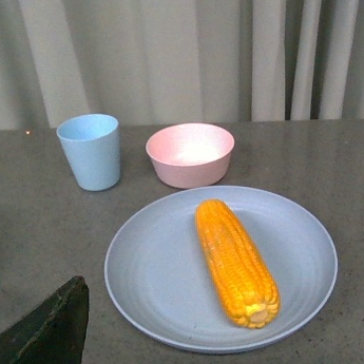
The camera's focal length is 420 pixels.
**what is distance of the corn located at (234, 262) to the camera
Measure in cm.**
36.4

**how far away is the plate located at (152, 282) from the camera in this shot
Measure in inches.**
16.2

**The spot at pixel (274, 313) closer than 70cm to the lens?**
Yes.

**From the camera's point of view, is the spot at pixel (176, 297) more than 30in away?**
No.

